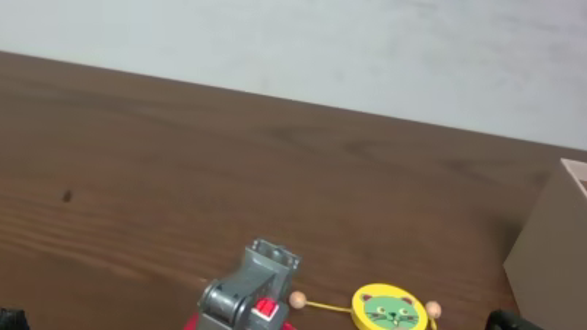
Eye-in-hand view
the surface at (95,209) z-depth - 37.1 centimetres.
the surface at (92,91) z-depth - 55.2 centimetres.
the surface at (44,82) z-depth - 55.6 centimetres.
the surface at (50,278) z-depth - 30.5 centimetres.
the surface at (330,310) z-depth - 32.5 centimetres.
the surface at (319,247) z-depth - 38.1 centimetres.
